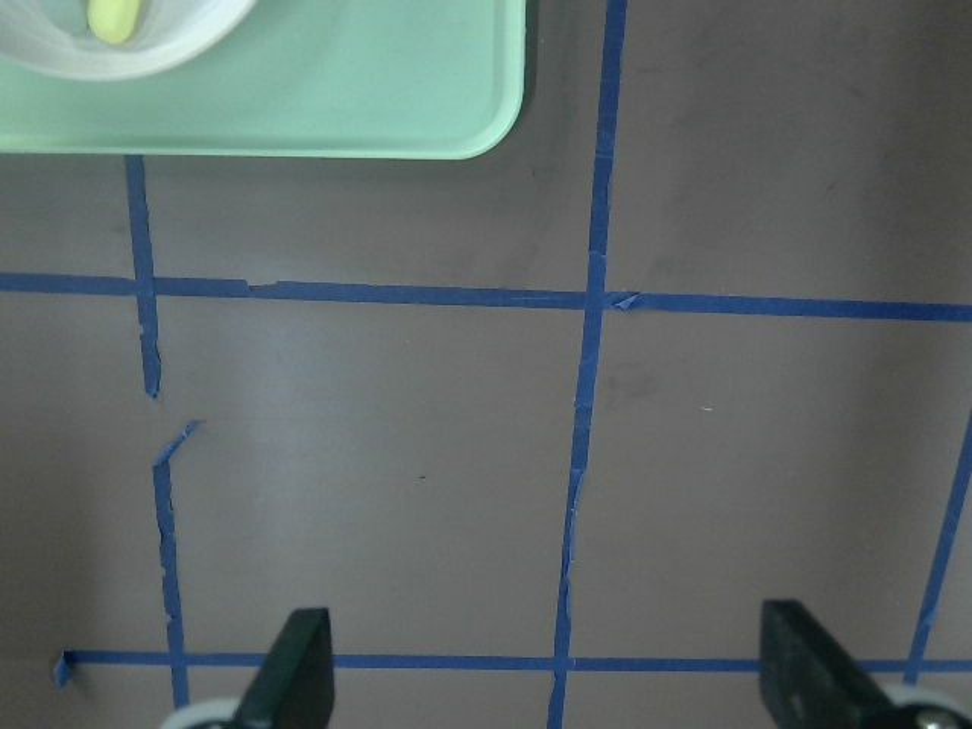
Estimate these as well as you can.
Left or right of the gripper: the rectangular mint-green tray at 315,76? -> left
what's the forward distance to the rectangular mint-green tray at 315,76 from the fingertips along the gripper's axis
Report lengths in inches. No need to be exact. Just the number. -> 9
